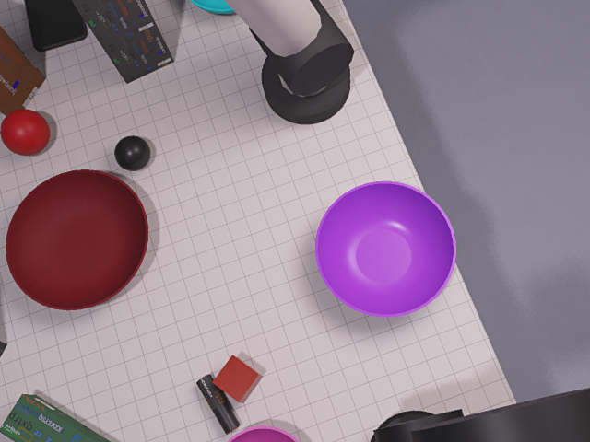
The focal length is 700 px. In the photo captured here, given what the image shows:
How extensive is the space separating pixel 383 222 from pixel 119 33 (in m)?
0.371

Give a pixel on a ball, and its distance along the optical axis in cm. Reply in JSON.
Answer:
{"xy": [25, 132], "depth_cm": 83.2}

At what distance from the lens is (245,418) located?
772 mm

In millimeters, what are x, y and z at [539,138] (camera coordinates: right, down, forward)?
(572, -193, 1640)

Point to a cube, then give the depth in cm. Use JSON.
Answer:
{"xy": [237, 379], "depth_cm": 74.8}

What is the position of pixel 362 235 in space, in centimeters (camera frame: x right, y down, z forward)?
(7.8, 1.7, 81.4)

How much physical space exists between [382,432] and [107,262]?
40.3cm

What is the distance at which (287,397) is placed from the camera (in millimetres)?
774

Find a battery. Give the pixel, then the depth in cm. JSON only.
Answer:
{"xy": [218, 404], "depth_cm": 76.0}

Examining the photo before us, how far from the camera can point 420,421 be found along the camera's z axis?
1.858ft

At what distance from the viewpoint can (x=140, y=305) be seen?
32.14 inches

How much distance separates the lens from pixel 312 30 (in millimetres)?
714

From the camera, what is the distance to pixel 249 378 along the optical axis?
748mm

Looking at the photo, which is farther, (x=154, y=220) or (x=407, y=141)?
(x=407, y=141)

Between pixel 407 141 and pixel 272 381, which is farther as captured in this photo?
pixel 407 141

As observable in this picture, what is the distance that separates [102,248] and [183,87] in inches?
8.92

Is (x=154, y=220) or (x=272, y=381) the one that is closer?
(x=272, y=381)

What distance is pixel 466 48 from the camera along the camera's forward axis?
1720mm

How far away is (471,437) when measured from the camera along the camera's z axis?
0.263 m

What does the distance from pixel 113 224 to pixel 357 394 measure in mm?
347
